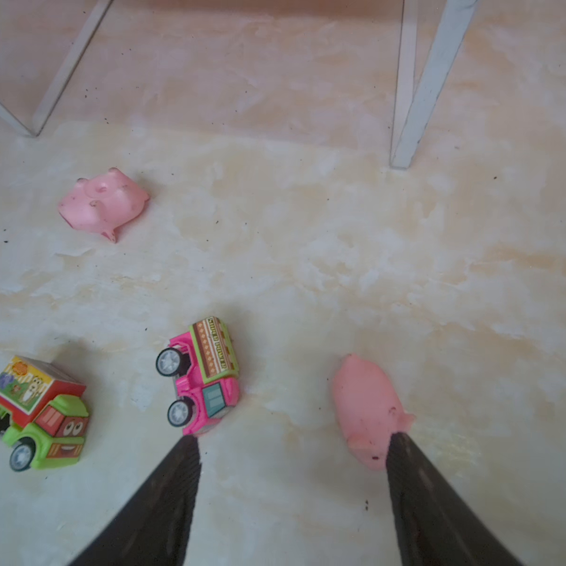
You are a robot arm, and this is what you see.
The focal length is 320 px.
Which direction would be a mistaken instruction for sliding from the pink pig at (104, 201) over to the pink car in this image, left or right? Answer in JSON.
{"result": "left"}
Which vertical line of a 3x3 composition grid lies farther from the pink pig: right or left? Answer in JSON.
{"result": "right"}
